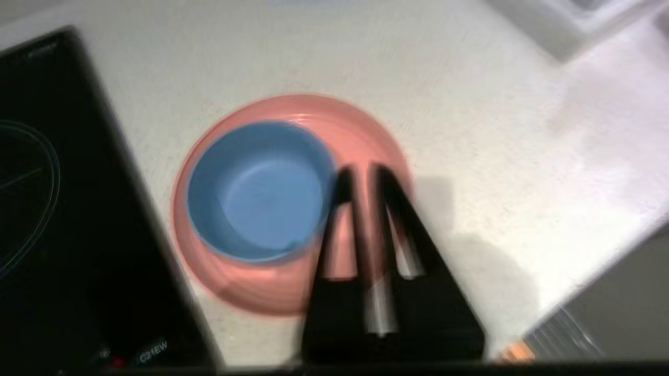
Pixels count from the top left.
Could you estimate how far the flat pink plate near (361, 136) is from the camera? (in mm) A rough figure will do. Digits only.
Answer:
327
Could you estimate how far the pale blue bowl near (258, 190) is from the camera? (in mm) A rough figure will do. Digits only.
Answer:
302
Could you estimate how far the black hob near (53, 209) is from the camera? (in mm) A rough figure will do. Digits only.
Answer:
304
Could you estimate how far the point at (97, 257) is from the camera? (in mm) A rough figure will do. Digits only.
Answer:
285
